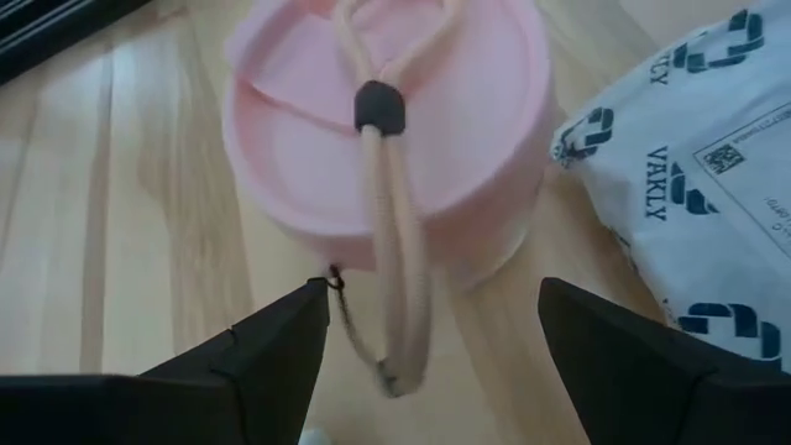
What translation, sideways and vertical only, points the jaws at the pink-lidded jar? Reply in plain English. Go 1.2 centimeters left and 4.4 centimeters up.
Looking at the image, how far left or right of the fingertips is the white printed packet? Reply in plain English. Around 7.9 centimeters right.
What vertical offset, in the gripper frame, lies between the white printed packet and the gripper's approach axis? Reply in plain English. Target offset 2.5 centimeters up.
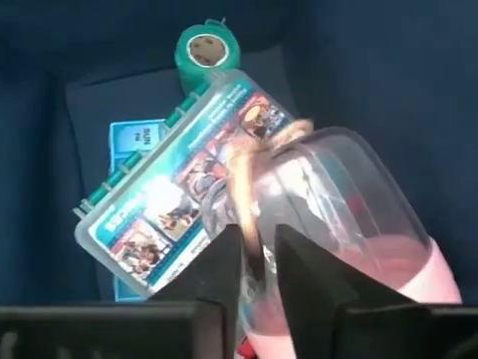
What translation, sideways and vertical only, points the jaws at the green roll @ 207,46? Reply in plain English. Go 2.5 centimeters left and 6.6 centimeters up.
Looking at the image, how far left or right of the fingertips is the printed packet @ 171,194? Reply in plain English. Around 4.3 centimeters left.
